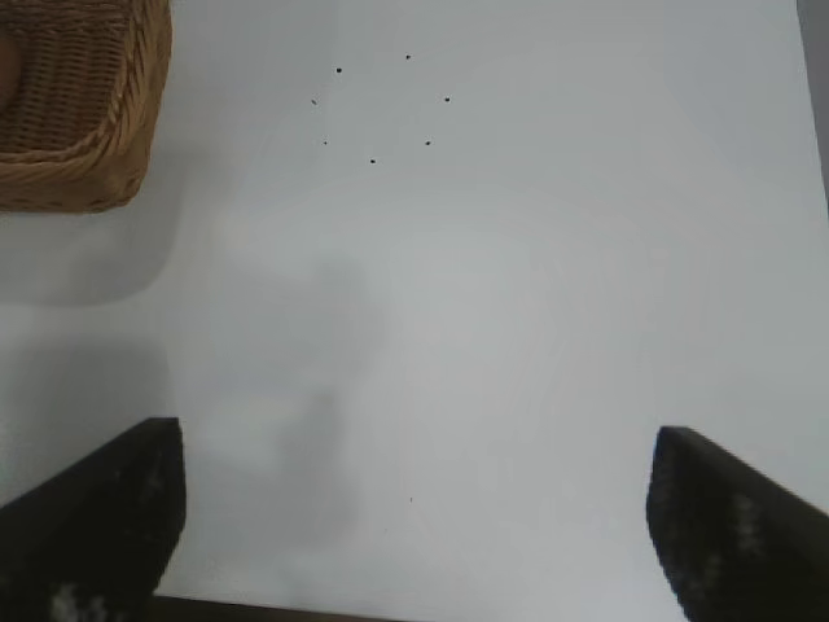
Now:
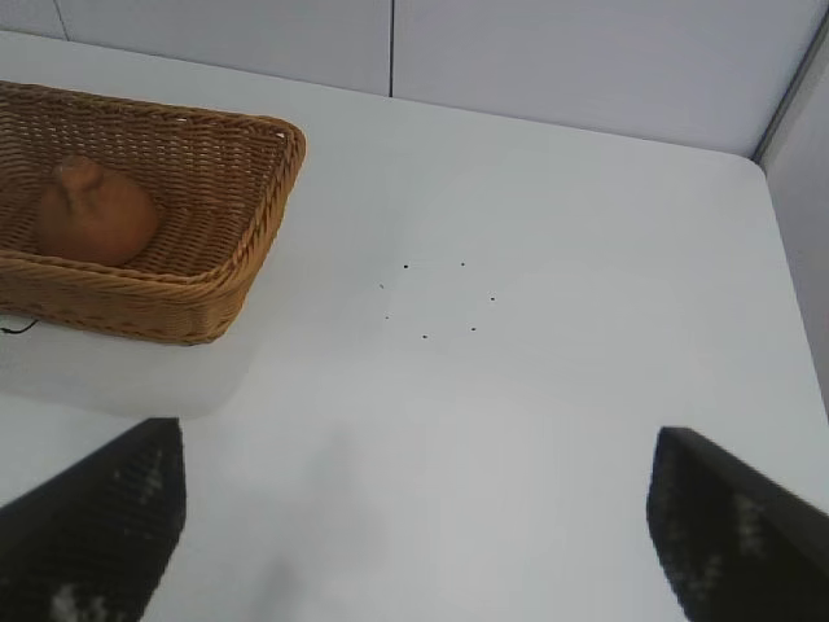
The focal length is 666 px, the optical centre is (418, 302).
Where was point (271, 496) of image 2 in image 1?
[228, 374]
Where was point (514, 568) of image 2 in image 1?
[489, 412]
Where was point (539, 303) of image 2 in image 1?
[502, 97]
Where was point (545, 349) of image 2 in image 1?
[512, 156]
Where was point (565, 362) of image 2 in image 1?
[534, 170]
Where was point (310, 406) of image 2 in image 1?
[253, 266]
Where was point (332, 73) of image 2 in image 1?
out of view
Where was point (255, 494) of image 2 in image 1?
[211, 374]
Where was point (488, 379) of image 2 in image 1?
[449, 204]
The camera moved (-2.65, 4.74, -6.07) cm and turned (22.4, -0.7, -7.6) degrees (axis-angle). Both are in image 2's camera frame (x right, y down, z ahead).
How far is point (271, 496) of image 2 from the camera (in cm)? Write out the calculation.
In image 1: (228, 374)
Lens distortion: small
Corrected for the turn = (228, 374) rotated by (-22.4, 0.7, 7.6) degrees = (187, 632)
Parallax in y = 632 - 496 = 136 px
Pixels from centre = 632 - 302 = 330 px
Depth = (focal length × move down - pixels from centre × move ahead) / parallax = (666 × 4.74 - 330 × (-6.07)) / 136 = (3156.84 - (-2003.1)) / 136 = 5159.94 / 136 = 37.9 cm
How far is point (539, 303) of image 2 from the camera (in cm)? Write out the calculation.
In image 1: (502, 97)
Lens distortion: small
Corrected for the turn = (502, 97) rotated by (-22.4, 0.7, 7.6) degrees = (515, 376)
Parallax in y = 376 - 303 = 73 px
Pixels from centre = 376 - 302 = 74 px
Depth = (focal length × move down - pixels from centre × move ahead) / parallax = (666 × 4.74 - 74 × (-6.07)) / 73 = (3156.84 - (-449.18)) / 73 = 3606.02 / 73 = 49.4 cm
